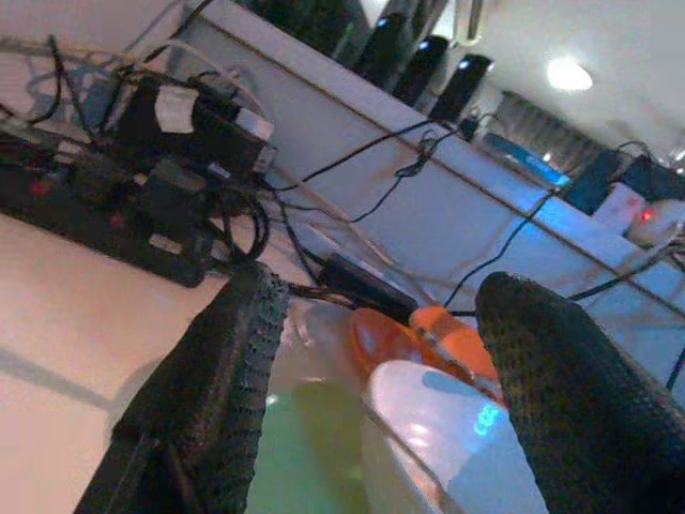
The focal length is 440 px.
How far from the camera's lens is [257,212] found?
41.6 centimetres

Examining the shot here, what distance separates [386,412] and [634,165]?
20.39 inches

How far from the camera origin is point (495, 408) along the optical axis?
275 millimetres

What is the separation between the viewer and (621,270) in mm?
501

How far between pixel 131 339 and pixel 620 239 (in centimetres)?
51.3

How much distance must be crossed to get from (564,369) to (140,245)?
1.027 feet

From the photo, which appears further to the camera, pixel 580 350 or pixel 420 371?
pixel 420 371

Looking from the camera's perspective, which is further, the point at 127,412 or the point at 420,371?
the point at 420,371

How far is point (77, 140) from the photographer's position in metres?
0.444

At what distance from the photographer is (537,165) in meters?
0.473

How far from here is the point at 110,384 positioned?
0.700 ft

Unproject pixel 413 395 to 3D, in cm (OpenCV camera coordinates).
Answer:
(3.9, 7.6, 24.2)

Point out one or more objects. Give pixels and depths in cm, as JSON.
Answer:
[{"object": "plate", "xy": [309, 450], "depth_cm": 22.7}]

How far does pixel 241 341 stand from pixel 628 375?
0.201 ft

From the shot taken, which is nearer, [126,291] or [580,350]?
[580,350]

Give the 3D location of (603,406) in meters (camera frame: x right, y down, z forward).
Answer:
(0.038, 0.021, 0.062)

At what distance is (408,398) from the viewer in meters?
0.237

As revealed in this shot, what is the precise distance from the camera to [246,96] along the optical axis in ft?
1.929
